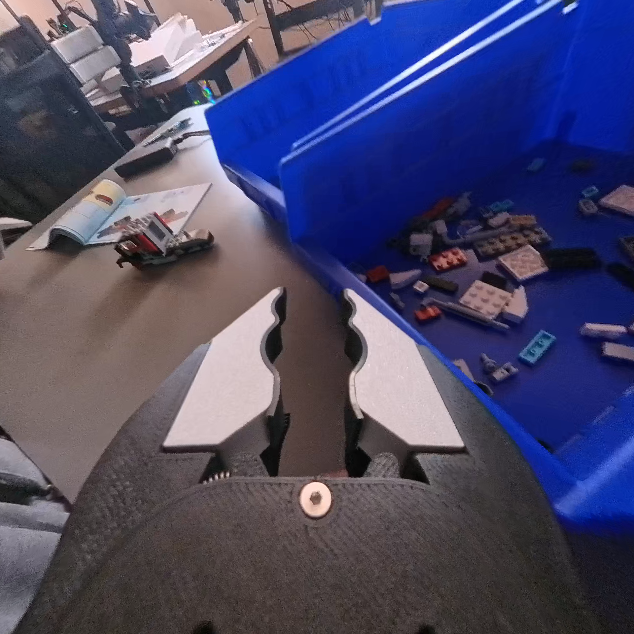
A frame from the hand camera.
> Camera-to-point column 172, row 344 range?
25.4 cm
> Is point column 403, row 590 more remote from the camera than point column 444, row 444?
no
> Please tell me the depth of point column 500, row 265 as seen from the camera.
20.1 cm
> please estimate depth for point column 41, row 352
30.4 cm
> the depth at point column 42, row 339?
31.8 cm
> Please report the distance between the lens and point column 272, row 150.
36.1 cm
